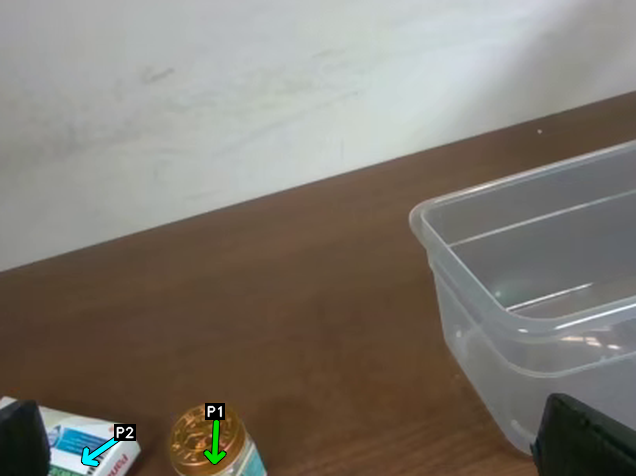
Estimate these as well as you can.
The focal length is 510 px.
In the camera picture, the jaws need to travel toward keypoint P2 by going down.
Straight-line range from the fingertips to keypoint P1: 17.6 cm.
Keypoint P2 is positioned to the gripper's left.
